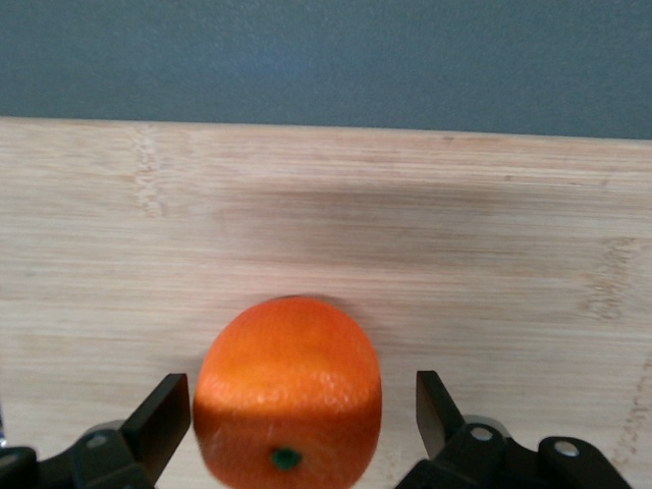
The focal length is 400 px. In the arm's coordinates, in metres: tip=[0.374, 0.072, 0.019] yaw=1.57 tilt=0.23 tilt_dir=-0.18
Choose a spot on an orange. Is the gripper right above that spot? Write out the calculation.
Orange: pixel (286, 406)
Where the gripper would land: (304, 398)
Offset right in the image ≈ -0.001 m
Offset up in the image ≈ 0.028 m (measured parallel to the ground, though from here the point appears below the landing spot)
Image right, in the arm's axes = (cos(yaw), sin(yaw)) = (cos(1.57), sin(1.57)) = (0.001, 1.000)
Image up, in the arm's axes = (-sin(yaw), cos(yaw)) = (-1.000, 0.001)
Move = offset right × image right + offset up × image up = -0.001 × (0.001, 1.000) + 0.028 × (-1.000, 0.001) = (-0.028, -0.001) m
New position = tip + move = (0.374, 0.072) + (-0.028, -0.001) = (0.346, 0.071) m
Distance to move = √((-0.028)² + (-0.001)²) = 0.028 m
Lined up (within 0.02 m)? 0.028 ≥ 0.02, so no
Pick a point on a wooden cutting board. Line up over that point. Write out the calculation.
Wooden cutting board: pixel (487, 257)
Where the gripper would land: (304, 398)
Offset right in the image ≈ 0.073 m
Offset up in the image ≈ 0.058 m
Image right, in the arm's axes = (cos(yaw), sin(yaw)) = (cos(1.57), sin(1.57)) = (0.001, 1.000)
Image up, in the arm's axes = (-sin(yaw), cos(yaw)) = (-1.000, 0.001)
Move = offset right × image right + offset up × image up = 0.073 × (0.001, 1.000) + 0.058 × (-1.000, 0.001) = (-0.058, 0.073) m
New position = tip + move = (0.374, 0.072) + (-0.058, 0.073) = (0.316, 0.145) m
Distance to move = √((-0.058)² + 0.073²) = 0.093 m
Lined up to begin with (within 0.02 m)? 0.093 ≥ 0.02, so no
